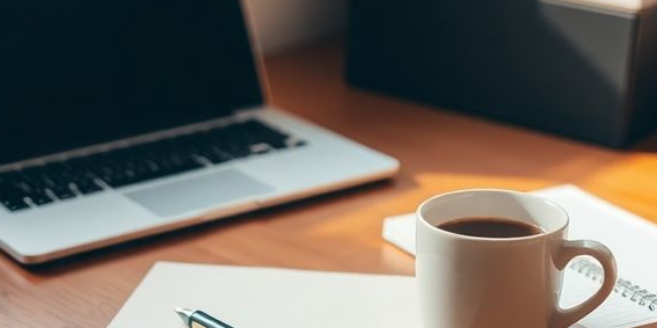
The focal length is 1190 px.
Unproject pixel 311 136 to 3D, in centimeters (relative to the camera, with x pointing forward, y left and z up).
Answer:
(114, 2, 3)

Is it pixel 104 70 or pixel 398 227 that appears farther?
pixel 104 70

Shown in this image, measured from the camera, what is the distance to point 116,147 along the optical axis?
1.10 metres

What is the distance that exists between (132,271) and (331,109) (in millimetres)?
438

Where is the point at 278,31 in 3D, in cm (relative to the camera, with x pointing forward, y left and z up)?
(150, 6, 17)

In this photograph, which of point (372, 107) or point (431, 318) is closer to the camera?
point (431, 318)

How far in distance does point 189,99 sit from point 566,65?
375mm

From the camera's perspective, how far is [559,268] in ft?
2.40

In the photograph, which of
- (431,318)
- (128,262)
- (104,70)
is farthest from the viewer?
(104,70)

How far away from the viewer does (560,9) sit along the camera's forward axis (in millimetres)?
1180

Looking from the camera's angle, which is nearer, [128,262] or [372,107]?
[128,262]

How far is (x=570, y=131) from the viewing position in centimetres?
120

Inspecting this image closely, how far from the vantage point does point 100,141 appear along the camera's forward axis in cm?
111

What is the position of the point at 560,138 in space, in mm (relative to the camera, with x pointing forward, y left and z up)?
(1209, -234, 26)

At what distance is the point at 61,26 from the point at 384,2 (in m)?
0.38

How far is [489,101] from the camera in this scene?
126cm

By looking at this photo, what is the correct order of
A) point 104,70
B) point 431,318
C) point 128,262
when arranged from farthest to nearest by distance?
point 104,70, point 128,262, point 431,318

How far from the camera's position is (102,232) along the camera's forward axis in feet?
3.05

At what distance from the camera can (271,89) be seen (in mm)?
1347

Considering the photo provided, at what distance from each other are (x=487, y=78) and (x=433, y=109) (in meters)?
0.07

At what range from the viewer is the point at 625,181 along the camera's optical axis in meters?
1.10

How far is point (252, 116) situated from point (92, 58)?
0.17 meters

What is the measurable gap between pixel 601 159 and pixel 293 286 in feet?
1.41
